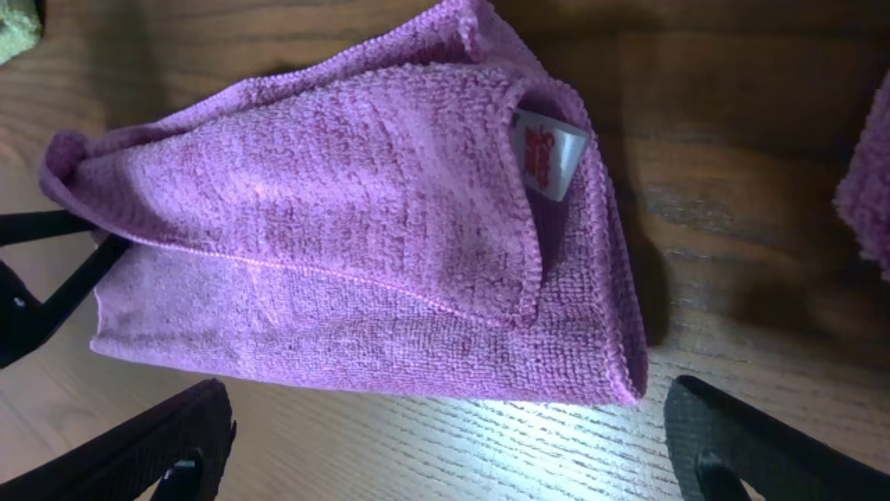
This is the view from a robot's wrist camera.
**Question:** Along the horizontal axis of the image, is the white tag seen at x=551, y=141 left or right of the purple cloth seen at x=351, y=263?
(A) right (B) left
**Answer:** A

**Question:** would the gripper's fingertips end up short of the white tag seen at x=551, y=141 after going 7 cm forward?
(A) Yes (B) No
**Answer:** B

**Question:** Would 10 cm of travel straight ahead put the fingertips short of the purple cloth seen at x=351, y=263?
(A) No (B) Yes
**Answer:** A

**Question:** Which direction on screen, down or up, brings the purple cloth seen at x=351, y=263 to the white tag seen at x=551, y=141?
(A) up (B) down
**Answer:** A

